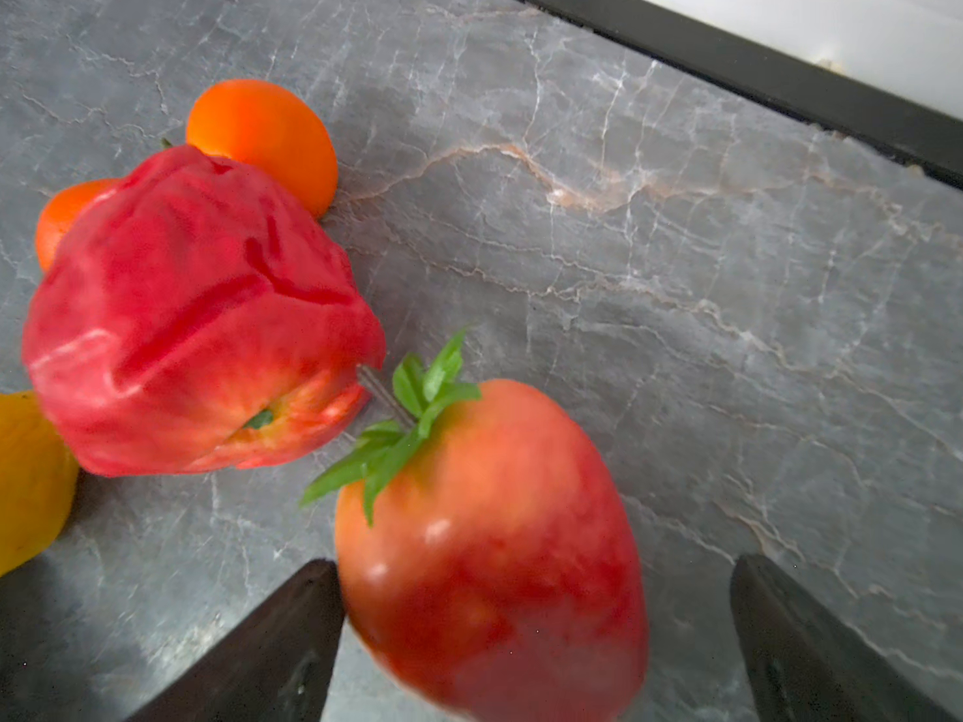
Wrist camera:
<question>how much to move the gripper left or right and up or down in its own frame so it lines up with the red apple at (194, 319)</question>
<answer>To line the gripper up with the red apple at (194, 319) in its own frame, it should move 2.7 inches left and 2.0 inches up.</answer>
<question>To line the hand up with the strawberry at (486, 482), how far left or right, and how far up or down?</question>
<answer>Move 0.4 inches left and 1.0 inches up.</answer>
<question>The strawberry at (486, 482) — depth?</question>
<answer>The strawberry at (486, 482) sits about 3.3 inches away.</answer>
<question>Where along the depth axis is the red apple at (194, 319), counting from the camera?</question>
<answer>The camera is 3.4 inches from the red apple at (194, 319).</answer>
